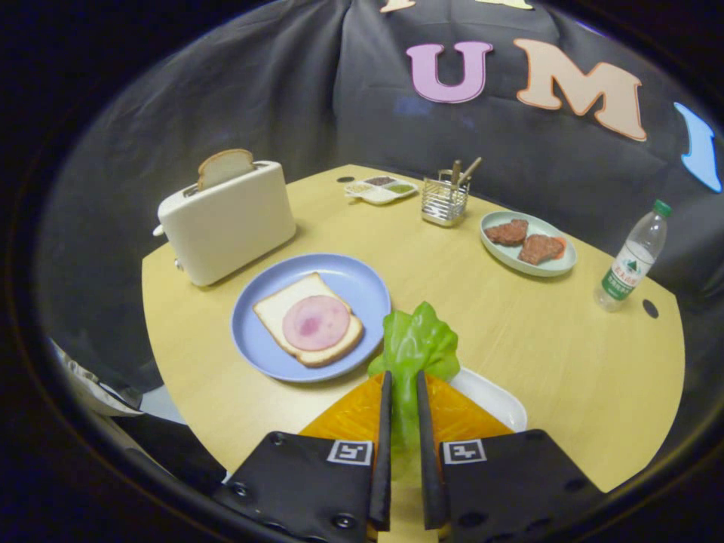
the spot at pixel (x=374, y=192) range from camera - 60.2 cm
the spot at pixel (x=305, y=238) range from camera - 48.5 cm
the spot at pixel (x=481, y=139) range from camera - 55.0 cm
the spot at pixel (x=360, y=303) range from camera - 32.9 cm
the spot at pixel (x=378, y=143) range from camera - 78.8 cm
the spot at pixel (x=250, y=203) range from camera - 36.1 cm
